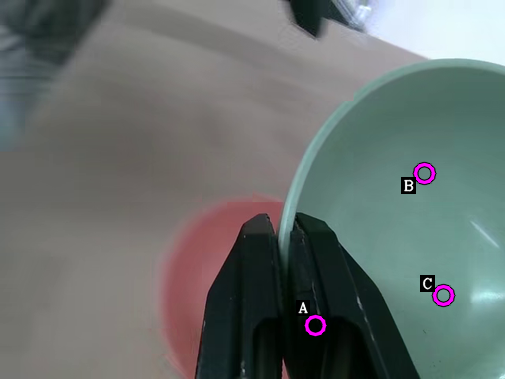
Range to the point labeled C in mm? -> 128 mm.
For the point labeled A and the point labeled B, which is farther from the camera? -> The point labeled B.
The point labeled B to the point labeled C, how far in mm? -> 52 mm.
